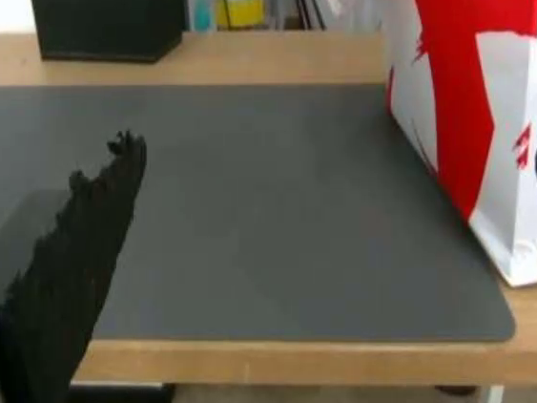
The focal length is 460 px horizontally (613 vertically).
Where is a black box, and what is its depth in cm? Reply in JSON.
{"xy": [88, 18], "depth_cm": 72.3}
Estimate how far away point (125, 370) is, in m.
0.302
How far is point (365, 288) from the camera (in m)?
0.332
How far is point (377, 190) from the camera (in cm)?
43.0
